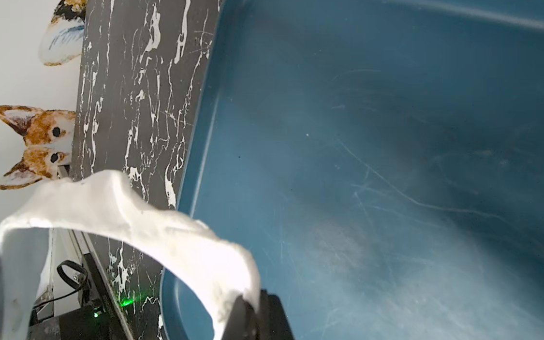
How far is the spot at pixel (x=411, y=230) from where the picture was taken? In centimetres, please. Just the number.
13.6
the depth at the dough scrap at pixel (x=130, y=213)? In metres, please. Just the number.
0.120
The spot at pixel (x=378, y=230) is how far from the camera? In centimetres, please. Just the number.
14.6
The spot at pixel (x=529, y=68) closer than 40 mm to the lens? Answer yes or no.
No
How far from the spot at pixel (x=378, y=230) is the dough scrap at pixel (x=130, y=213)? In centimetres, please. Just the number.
10.1
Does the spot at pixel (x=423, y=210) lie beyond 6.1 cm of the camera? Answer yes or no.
Yes
